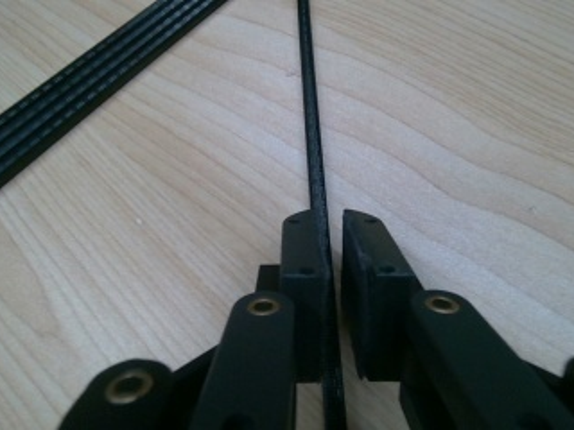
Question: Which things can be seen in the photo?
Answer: A black gripper, a single thin black stick, and a group of long black sticks or strips on a light wood-grain surface.

Question: Guess how far pixel <564, 246> is from the lens. Use a full sentence.
Answer: Relative to the camera, pixel <564, 246> sits at a depth of 109 millimeters.

Question: Range to pixel <219, 301>? Use a full sentence.
Answer: From the viewpoint of this photo, pixel <219, 301> is 111 millimeters away.

Question: How far into the scene is pixel <56, 328>, counting from the camera? Tell me briefly.
Answer: The camera sees pixel <56, 328> at a depth of 112 millimeters.

Question: Estimate the camera's range to the thin black rod @ <309, 115>. Use a full sentence.
Answer: The camera sees the thin black rod @ <309, 115> at a depth of 132 millimeters.

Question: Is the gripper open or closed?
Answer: Slightly open

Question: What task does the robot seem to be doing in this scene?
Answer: It seems to be picking up a thin black stick from a wooden surface.

